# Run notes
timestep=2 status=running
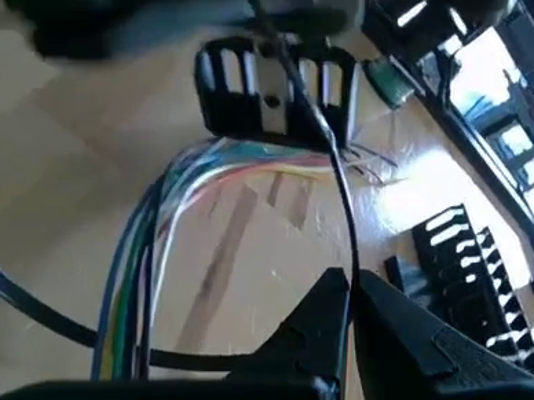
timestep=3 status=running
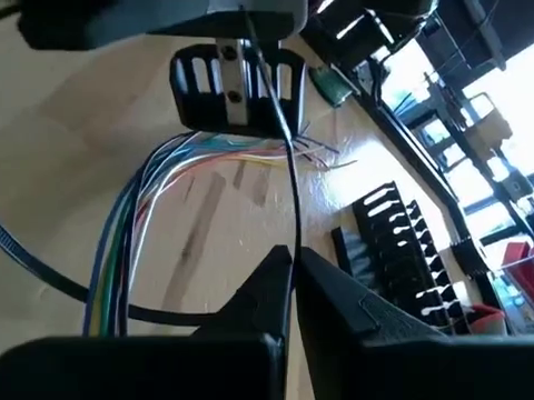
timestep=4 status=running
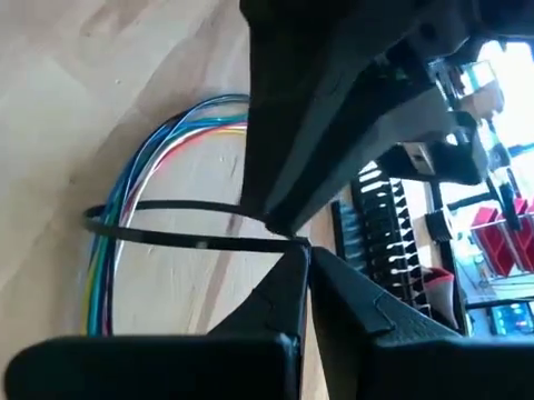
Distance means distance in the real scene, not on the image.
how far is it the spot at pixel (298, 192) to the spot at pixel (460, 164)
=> The direct distance between the spot at pixel (298, 192) and the spot at pixel (460, 164) works out to 0.104 m.
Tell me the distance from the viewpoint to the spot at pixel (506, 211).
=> The camera sees the spot at pixel (506, 211) at a depth of 2.953 m.
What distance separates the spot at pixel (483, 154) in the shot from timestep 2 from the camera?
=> The range from the camera to the spot at pixel (483, 154) in the shot from timestep 2 is 0.650 m.
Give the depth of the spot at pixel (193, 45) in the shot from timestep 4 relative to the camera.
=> Judging by eye, the spot at pixel (193, 45) in the shot from timestep 4 is 0.266 m from the camera.
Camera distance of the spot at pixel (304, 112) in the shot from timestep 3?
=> The camera is separated from the spot at pixel (304, 112) in the shot from timestep 3 by 0.390 m.
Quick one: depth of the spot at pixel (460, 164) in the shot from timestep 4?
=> Judging by eye, the spot at pixel (460, 164) in the shot from timestep 4 is 0.173 m from the camera.
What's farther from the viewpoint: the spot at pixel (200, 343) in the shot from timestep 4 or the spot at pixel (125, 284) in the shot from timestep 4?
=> Of the two, the spot at pixel (200, 343) in the shot from timestep 4 and the spot at pixel (125, 284) in the shot from timestep 4, the farther is the spot at pixel (125, 284) in the shot from timestep 4.
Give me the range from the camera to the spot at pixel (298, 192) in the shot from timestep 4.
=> The scene depth at the spot at pixel (298, 192) in the shot from timestep 4 is 0.113 m.
